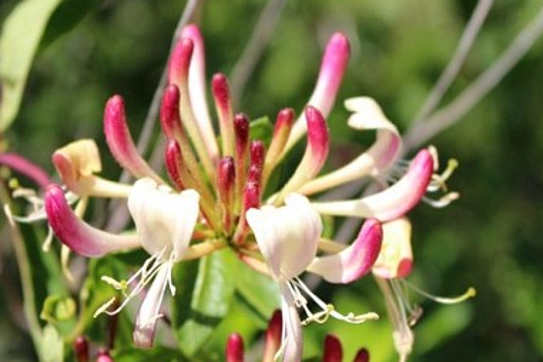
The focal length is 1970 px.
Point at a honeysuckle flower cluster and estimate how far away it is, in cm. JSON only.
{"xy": [250, 197], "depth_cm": 30.2}
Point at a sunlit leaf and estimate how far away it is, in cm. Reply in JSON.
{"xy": [39, 34], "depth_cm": 36.3}
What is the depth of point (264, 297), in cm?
33.3
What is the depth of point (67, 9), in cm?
37.0
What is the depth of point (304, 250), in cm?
29.5
